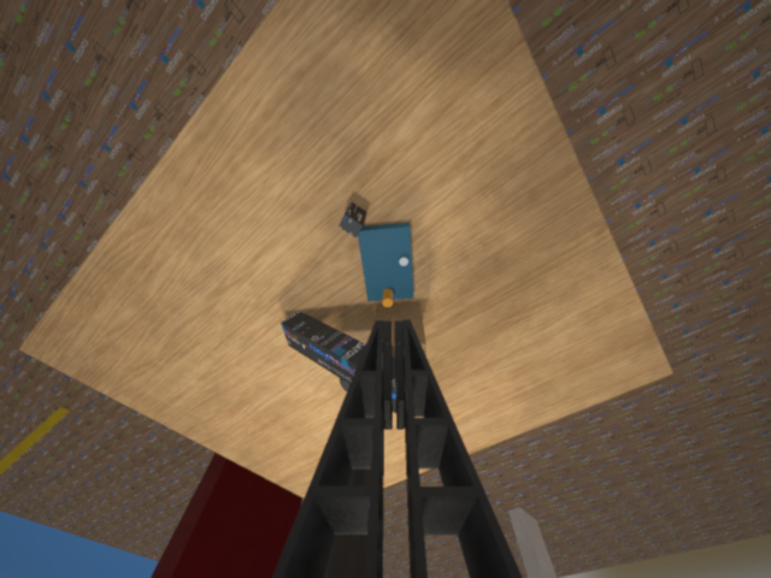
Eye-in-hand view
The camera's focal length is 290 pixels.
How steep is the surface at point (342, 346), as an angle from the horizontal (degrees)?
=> 90°
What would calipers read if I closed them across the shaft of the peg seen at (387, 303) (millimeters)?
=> 13 millimetres
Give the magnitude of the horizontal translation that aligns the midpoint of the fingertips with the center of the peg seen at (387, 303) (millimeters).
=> 143 millimetres
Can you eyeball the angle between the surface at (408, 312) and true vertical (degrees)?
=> 0°
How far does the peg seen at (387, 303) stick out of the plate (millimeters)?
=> 25 millimetres
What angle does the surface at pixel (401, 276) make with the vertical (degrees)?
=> 90°
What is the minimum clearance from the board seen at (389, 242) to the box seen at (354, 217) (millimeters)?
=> 5 millimetres
